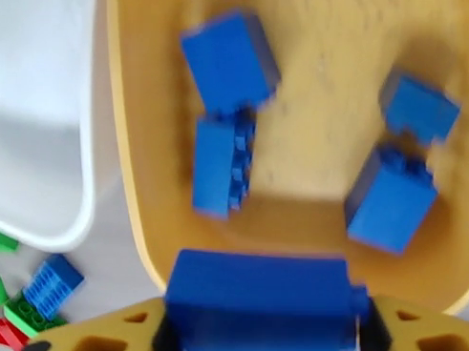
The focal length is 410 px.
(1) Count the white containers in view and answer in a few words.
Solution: One white container
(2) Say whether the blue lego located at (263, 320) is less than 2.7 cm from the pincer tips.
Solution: yes
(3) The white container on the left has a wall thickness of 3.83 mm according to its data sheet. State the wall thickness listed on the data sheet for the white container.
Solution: The listed wall thickness of the white container is 3.83 mm.
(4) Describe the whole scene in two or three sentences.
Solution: A gripper at the bottom of the view holds a large blue block above a yellow-orange container with several blue toy bricks in it. To the left is part of a white container. Below that, blue, green and red bricks lie on a grey surface.
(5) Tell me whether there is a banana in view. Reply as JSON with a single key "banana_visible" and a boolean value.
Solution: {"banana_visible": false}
